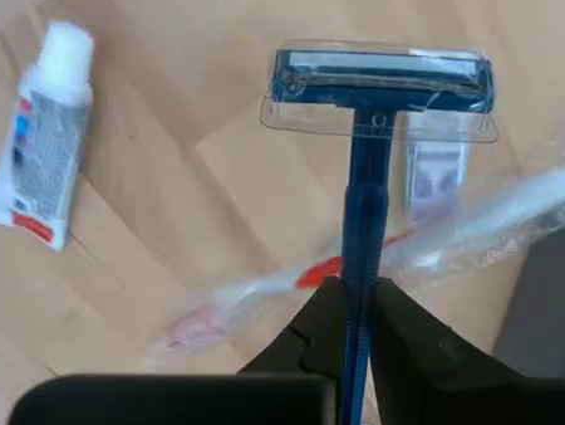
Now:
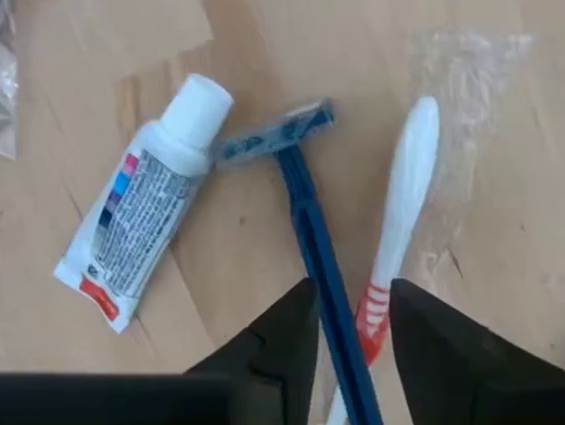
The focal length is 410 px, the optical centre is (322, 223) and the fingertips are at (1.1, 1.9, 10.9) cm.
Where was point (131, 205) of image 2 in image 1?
[37, 143]
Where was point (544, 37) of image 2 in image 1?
out of view
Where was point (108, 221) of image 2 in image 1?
[21, 161]
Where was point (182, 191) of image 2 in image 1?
[75, 122]
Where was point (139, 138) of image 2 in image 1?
[26, 83]
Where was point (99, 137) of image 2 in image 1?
out of view
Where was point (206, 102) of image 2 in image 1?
[73, 43]
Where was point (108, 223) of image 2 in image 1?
[21, 162]
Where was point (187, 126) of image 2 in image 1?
[64, 66]
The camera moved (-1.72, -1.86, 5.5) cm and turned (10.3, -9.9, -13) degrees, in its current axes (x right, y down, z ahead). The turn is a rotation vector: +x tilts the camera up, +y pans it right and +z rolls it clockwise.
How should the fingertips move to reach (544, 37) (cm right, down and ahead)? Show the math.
In image 1: out of view, so can't triangulate
Depth by eye ≈ 12.2 cm
Right of the camera = (x − centre x) × depth / focal length = (544 − 322) × 12.2 / 410 = 6.6 cm
Down from the camera = (y − centre y) × depth / focal length = (37 − 223) × 12.2 / 410 = -5.5 cm
Offset = (right, down, depth) − fingertips = (6.6, -5.5, 12.2) − (1.1, 1.9, 10.9) = (5.5, -7.4, 1.3) cm
If I closed now, would that point be between the fingertips? no
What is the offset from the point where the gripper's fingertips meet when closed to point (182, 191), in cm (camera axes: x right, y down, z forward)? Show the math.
In image 1: (75, 122)
Lens distortion: small, but the point shifts too little to triangulate reliably
Depth by eye ≈ 13.5 cm
Right of the camera = (x − centre x) × depth / focal length = (182 − 322) × 13.5 / 410 = -4.6 cm
Down from the camera = (y − centre y) × depth / focal length = (191 − 223) × 13.5 / 410 = -1.1 cm
Offset = (right, down, depth) − fingertips = (-4.6, -1.1, 13.5) − (1.1, 1.9, 10.9) = (-5.7, -3.0, 2.6) cm
If I closed now, would that point be between the fingertips? no
